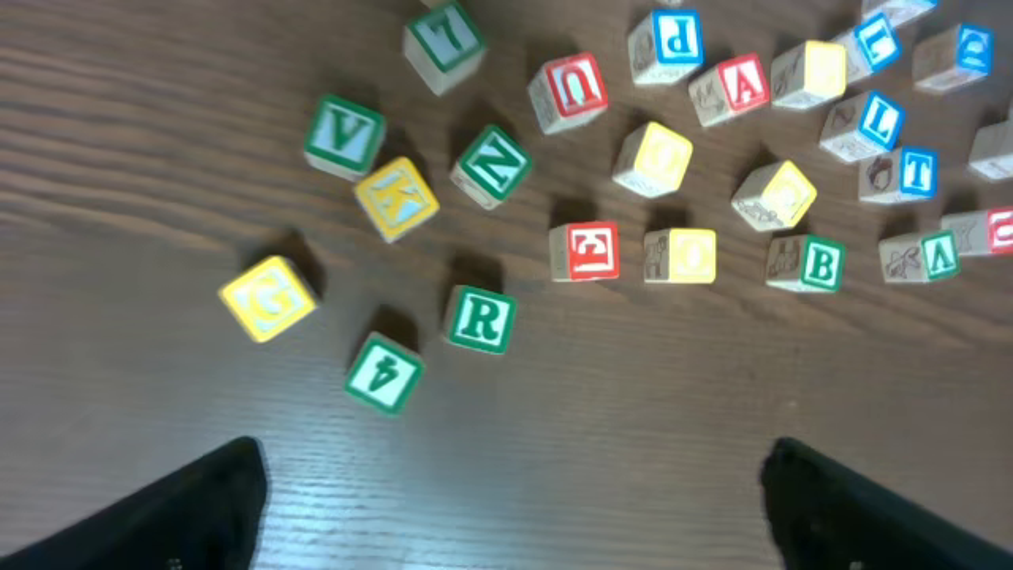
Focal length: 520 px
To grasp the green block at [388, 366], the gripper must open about 0.030 metres.
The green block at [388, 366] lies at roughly 0.247 metres from the camera.
